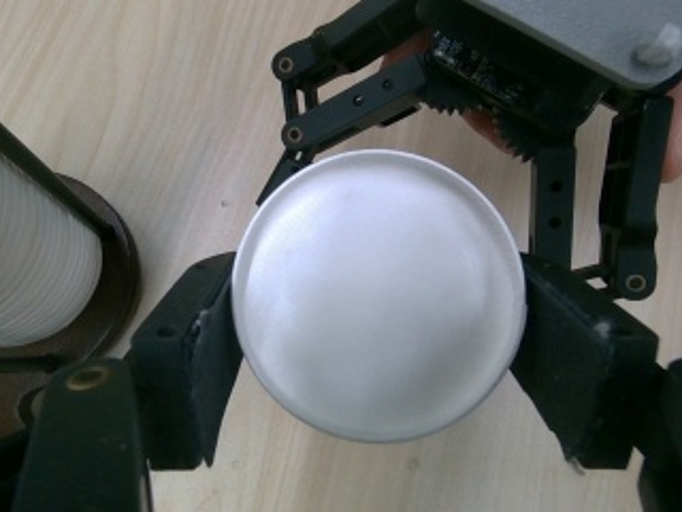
width check, the white paper cup at (380, 289) vs 4 centimetres: is it wider
Return a boolean.

true

From the camera, how far is the white paper cup at (380, 289)? No need to be exact. Don't use digits.

nine centimetres

